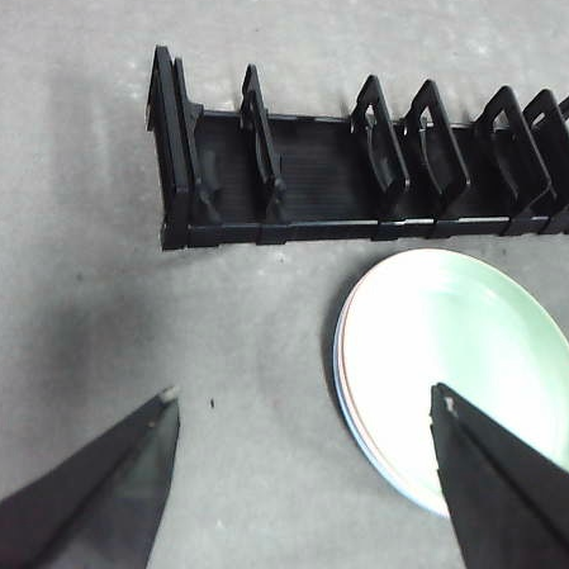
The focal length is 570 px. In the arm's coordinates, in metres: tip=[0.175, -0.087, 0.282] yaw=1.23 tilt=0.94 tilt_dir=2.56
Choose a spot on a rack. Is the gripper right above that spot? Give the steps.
Rack: pixel (384, 164)
Spot straight below the gripper: (169, 538)
Offset right in the picture ≈ 0.134 m
Offset up in the picture ≈ 0.274 m
Picture right, in the arm's axes = (cos(yaw), sin(yaw)) = (cos(1.23), sin(1.23)) = (0.334, 0.942)
Picture up, in the arm's axes = (-sin(yaw), cos(yaw)) = (-0.942, 0.334)
Move = offset right * picture right + offset up * picture up = 0.134 * (0.334, 0.942) + 0.274 * (-0.942, 0.334) = (-0.213, 0.218) m
Goal = tip + move = (0.175, -0.087) + (-0.213, 0.218) = (-0.038, 0.131) m
Distance to move = sqrt((-0.213)^2 + 0.218^2) = 0.305 m
Lined up (within 0.02 m)? 0.305 >= 0.02, so no
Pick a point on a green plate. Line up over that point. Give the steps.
Green plate: pixel (468, 365)
Spot straight below the gripper: (169, 538)
Offset right in the picture ≈ 0.218 m
Offset up in the picture ≈ 0.129 m
Picture right, in the arm's axes = (cos(yaw), sin(yaw)) = (cos(1.23), sin(1.23)) = (0.334, 0.942)
Picture up, in the arm's axes = (-sin(yaw), cos(yaw)) = (-0.942, 0.334)
Move = offset right * picture right + offset up * picture up = 0.218 * (0.334, 0.942) + 0.129 * (-0.942, 0.334) = (-0.049, 0.248) m
Goal = tip + move = (0.175, -0.087) + (-0.049, 0.248) = (0.126, 0.161) m
Distance to move = sqrt((-0.049)^2 + 0.248^2) = 0.253 m
Lined up to begin with (within 0.02 m)? 0.253 >= 0.02, so no
